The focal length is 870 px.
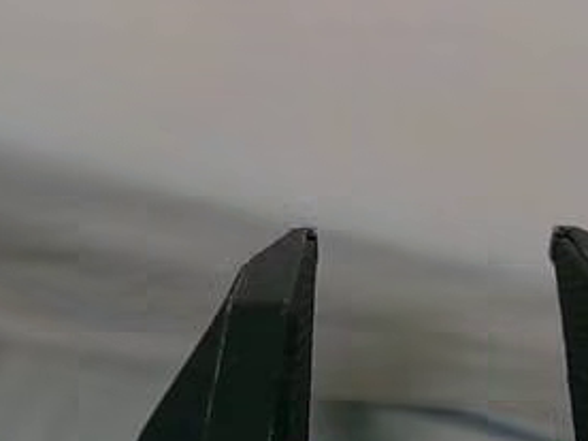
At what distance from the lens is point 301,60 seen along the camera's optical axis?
30.7 cm

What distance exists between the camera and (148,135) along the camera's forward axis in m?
0.306

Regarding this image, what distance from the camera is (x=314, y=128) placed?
29.8cm

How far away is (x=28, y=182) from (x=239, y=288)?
0.267 m

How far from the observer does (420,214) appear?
0.937 ft

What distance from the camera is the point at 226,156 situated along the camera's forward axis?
0.985 feet

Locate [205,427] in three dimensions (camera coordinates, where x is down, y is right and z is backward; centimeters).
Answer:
(1.8, -0.8, -7.7)

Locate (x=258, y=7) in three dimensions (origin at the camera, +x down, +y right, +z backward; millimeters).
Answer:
(-79, -13, -316)

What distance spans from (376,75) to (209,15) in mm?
66

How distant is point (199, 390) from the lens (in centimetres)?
8.0

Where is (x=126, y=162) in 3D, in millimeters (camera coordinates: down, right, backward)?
(-21, -59, -313)

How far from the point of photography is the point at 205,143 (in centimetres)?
30.2

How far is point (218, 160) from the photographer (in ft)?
0.989

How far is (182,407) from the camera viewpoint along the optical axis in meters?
0.079
